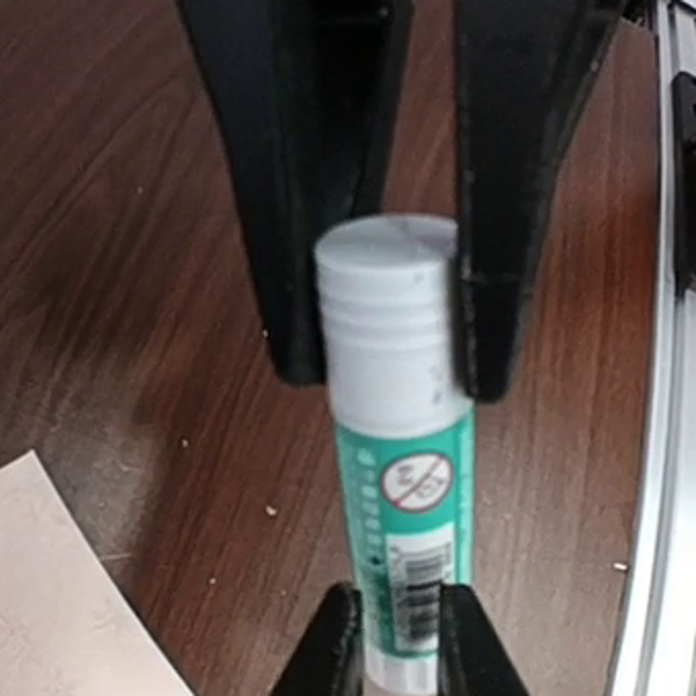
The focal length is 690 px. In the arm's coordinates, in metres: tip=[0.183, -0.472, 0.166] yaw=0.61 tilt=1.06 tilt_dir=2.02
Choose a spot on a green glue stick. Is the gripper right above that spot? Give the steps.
Green glue stick: at (402, 410)
Going straight down, the gripper lands at: (402, 613)
Offset right in the picture ≈ -0.009 m
Offset up in the picture ≈ 0.021 m
Picture right, in the arm's axes = (cos(yaw), sin(yaw)) = (cos(0.61), sin(0.61)) = (0.820, 0.573)
Picture up, in the arm's axes = (-sin(yaw), cos(yaw)) = (-0.573, 0.820)
Move = offset right · picture right + offset up · picture up = -0.009 · (0.820, 0.573) + 0.021 · (-0.573, 0.820) = (-0.019, 0.012) m
New position = tip + move = (0.183, -0.472) + (-0.019, 0.012) = (0.164, -0.460) m
Distance to move = √((-0.019)² + 0.012²) = 0.022 m
Lined up (within 0.02 m)? 0.022 ≥ 0.02, so no
